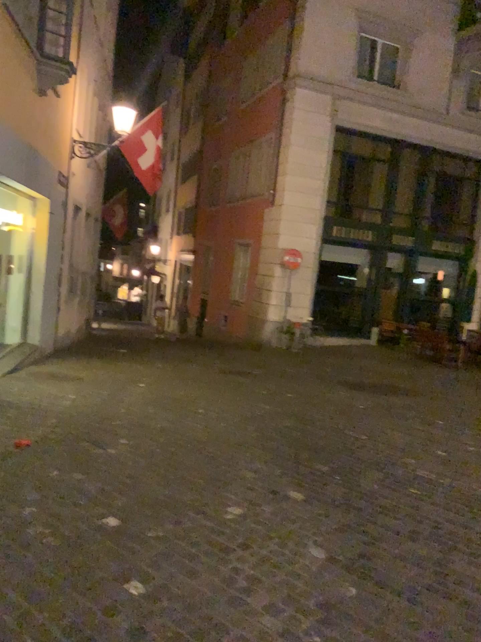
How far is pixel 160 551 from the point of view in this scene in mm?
2850

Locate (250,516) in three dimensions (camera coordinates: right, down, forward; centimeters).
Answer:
(7, 128, 340)

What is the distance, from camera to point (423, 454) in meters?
4.96

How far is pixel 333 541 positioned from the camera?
316 cm

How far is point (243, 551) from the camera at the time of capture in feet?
9.64

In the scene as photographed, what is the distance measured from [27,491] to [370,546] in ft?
7.08

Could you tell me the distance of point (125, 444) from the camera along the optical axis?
14.9ft

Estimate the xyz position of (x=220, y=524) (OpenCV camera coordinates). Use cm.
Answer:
(-12, 127, 325)

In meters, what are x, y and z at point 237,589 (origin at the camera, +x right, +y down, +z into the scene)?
(-0.01, 1.33, 2.58)

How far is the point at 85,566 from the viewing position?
2.64m

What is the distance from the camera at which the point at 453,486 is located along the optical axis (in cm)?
425

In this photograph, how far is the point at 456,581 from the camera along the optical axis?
2.87 metres

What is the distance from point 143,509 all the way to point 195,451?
4.08 feet

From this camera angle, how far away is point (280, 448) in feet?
15.9
